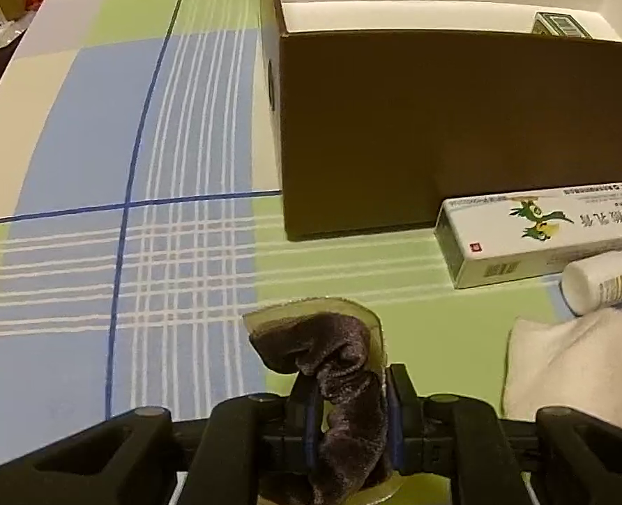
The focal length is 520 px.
The z-distance from the camera to the dark velvet scrunchie @ (332, 392) is 13 cm.
A straight line from the spot at pixel (597, 4) to the dark velvet scrunchie @ (332, 392) would be 49 cm long.
Along the camera's viewing axis, the spot at pixel (621, 22) is 40 cm out.
In this image, the depth of the spot at pixel (389, 196) is roughly 25 cm.
Seen from the camera, the spot at pixel (137, 232) lies at a depth of 27 cm.
The scene depth at the spot at pixel (81, 304) is 25 cm.
